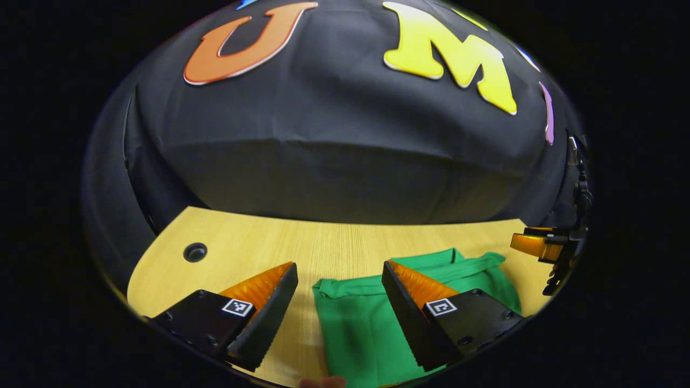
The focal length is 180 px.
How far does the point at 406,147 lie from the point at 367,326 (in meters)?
0.292

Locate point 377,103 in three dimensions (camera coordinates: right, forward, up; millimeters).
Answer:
(50, 217, 157)

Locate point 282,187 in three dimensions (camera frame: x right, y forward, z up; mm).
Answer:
(-104, 283, 20)

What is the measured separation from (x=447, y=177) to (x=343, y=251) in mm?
240

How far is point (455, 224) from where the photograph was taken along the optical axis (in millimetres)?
348

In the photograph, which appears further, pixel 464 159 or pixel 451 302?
pixel 464 159

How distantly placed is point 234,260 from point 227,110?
28.0 centimetres

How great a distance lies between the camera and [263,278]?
0.344ft

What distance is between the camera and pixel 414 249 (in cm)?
28.4

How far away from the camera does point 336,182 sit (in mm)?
280

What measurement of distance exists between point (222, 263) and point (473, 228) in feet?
1.744

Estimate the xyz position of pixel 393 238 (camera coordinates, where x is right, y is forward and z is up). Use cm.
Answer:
(9.5, 30.9, -8.9)

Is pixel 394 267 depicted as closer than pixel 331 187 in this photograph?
Yes

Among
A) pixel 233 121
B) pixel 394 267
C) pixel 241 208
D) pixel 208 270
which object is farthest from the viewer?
pixel 241 208

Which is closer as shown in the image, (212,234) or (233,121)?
(233,121)

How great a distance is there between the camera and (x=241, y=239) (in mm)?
258

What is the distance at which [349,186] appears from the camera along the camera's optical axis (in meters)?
0.284

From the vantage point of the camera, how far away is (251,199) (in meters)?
0.296

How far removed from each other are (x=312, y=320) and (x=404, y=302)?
14.7 centimetres

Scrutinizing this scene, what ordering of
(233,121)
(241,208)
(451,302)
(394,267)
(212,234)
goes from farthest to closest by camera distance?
(241,208) → (212,234) → (233,121) → (394,267) → (451,302)

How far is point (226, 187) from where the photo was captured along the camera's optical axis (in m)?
0.278

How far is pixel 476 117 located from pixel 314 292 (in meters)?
0.426

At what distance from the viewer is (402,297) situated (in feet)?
0.292
